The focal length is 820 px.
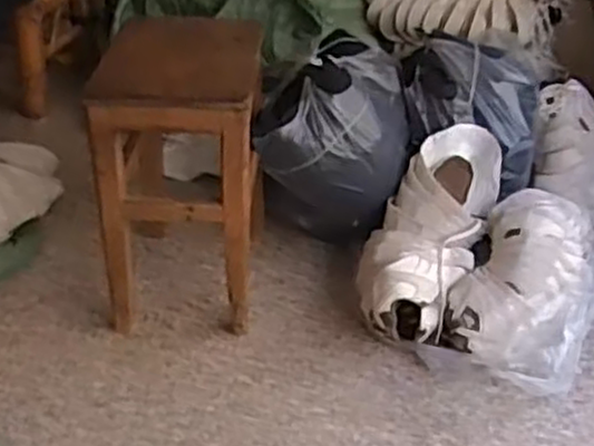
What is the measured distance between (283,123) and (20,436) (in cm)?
60.3

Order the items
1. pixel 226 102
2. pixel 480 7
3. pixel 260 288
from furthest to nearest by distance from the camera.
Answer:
pixel 480 7, pixel 260 288, pixel 226 102

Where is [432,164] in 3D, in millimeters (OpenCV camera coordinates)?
(240, -103, 1433)

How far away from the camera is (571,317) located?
122.9cm

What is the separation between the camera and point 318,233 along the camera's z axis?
1.445m

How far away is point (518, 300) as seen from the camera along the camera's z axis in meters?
1.226

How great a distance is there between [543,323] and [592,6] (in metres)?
1.052

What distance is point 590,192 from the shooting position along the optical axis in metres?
1.597

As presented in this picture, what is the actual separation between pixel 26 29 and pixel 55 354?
2.950ft

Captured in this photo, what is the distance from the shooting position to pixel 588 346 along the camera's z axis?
1314 millimetres

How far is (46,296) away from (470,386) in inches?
27.67

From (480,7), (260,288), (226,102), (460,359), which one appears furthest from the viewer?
(480,7)

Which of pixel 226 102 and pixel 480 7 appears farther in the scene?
pixel 480 7

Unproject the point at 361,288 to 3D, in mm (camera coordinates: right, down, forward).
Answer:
(104, 105, 1315)

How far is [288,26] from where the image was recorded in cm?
185.5

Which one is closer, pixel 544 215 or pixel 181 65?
pixel 181 65

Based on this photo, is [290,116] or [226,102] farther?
[290,116]

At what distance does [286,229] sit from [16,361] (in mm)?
567

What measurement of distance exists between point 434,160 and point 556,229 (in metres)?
0.252

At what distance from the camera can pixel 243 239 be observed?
120.2cm

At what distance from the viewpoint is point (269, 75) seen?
59.42 inches

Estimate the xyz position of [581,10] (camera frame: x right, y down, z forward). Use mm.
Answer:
(685, -512, 1949)

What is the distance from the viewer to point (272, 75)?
4.932ft
